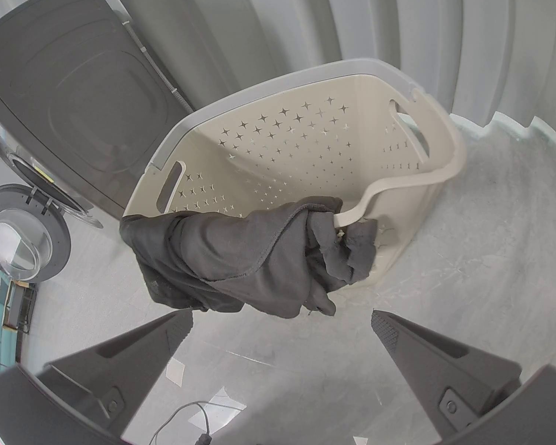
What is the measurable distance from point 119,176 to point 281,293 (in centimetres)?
43.6

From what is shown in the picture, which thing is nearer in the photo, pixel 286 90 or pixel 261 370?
pixel 286 90

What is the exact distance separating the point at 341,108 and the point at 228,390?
658 millimetres

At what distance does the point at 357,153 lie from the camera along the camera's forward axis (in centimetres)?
36.7

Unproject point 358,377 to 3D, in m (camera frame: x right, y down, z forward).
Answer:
(0.162, 0.316, 0.311)

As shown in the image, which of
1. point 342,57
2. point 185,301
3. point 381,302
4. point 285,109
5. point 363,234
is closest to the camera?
point 363,234

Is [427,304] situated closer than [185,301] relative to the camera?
No

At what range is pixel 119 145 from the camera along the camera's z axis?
0.34m

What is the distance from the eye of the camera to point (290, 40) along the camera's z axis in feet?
1.41

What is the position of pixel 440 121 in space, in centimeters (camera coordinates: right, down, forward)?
(13.6, -8.3, 11.9)

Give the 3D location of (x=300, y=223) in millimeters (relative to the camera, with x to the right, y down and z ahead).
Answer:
(18, 1, 150)

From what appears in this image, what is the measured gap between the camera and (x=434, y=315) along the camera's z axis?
12.17 inches

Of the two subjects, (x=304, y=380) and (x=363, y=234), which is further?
(x=304, y=380)

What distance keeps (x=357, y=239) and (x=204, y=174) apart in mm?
338

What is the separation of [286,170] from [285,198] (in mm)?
100

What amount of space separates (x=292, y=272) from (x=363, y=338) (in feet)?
1.04

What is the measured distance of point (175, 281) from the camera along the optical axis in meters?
0.21

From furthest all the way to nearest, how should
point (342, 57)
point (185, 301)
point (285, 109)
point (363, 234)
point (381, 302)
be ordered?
point (342, 57), point (381, 302), point (285, 109), point (185, 301), point (363, 234)

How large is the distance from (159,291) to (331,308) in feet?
0.81

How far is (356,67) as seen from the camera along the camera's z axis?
226 mm

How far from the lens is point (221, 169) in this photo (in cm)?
40.6

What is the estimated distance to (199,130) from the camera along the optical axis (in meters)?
0.34

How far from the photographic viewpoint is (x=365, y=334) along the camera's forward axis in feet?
1.15
